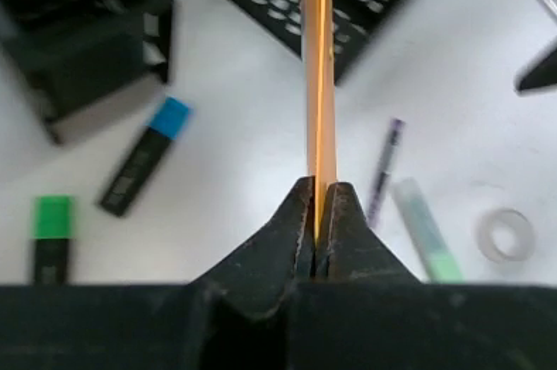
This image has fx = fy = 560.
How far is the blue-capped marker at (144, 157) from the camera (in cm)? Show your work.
Actual span ~ 10.4 cm
Edge pixels: (109, 211), (182, 101)
Apparent span = sqrt((182 - 109)**2 + (211 - 101)**2) = 132 px
Depth = focal length * actual span / apparent span = 560 * 10.4 / 132 = 44.1 cm
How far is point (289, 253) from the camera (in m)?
0.093
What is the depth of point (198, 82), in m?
0.491
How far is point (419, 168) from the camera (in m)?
0.532
